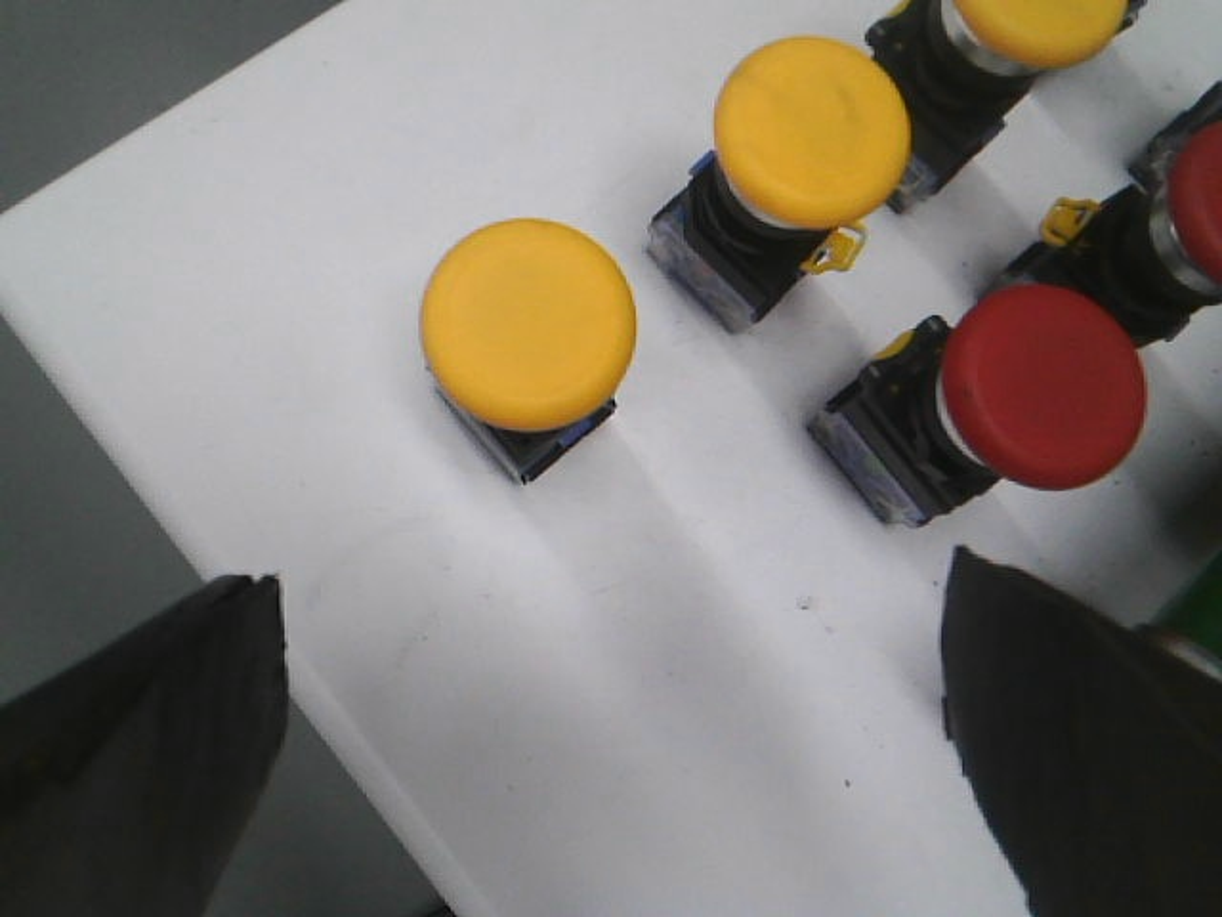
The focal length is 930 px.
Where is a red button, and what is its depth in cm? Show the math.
Position in the image: (1041, 371)
Edge pixels: (970, 312), (1118, 461)
Apparent size = √((1118 − 970)² + (461 − 312)²) = 210 px
True size ≈ 3.8 cm
Distance from the camera = focal length × true size ÷ apparent size = 930 × 3.8 ÷ 210 = 16.8 cm
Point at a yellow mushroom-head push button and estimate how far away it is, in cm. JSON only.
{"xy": [812, 138], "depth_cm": 17.6}
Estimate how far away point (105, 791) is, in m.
0.067
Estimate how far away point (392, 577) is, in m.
0.224
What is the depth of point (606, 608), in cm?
22.8
